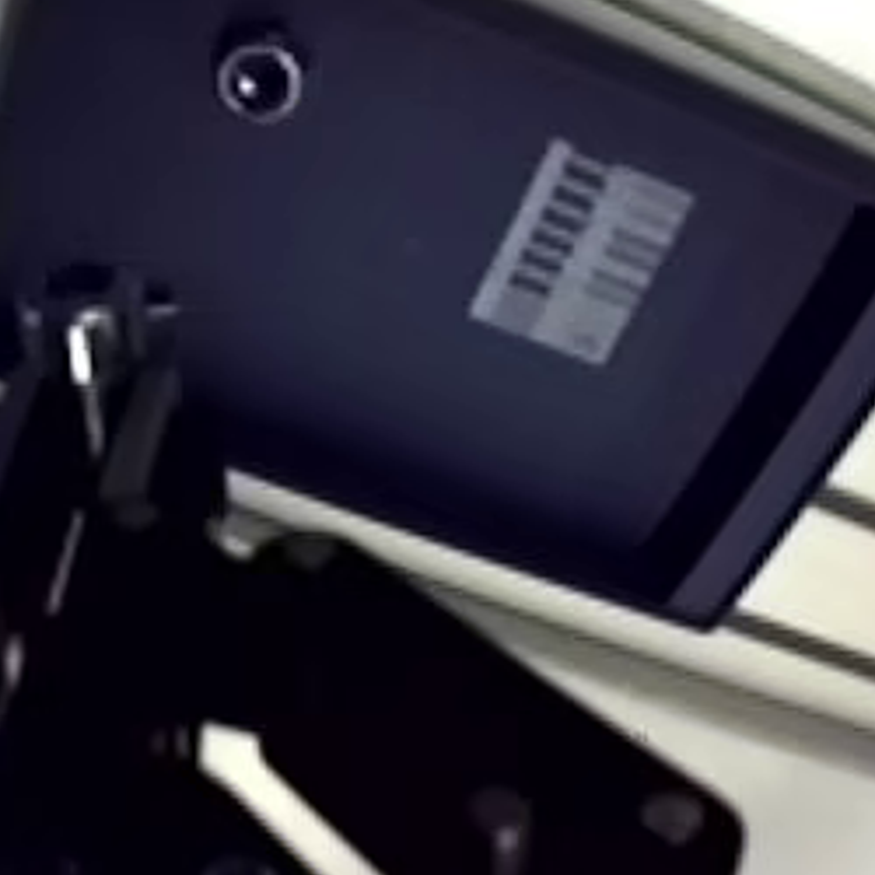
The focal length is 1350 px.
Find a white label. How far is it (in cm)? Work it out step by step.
Position in the image: (600, 222)
Endpoints: (511, 221), (650, 289)
Size in the image = sqrt((650 - 511)**2 + (289 - 221)**2) = 155 px
Real size ~ 3.7 cm
Depth = focal length * real size / size in the image = 1350 * 3.7 / 155 = 32.2 cm
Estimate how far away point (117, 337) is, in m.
0.16
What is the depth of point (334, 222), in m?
0.31
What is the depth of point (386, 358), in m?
0.33
